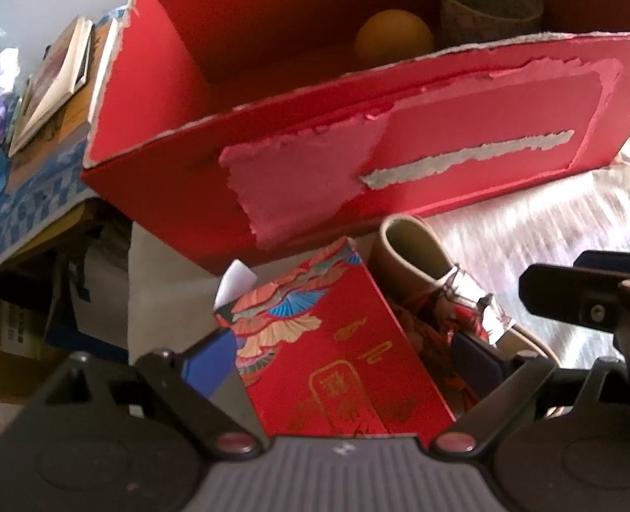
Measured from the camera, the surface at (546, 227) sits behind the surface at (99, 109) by 6.1 centimetres.
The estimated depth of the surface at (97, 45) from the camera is 40.7 centimetres.
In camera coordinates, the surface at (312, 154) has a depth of 14.0 centimetres.
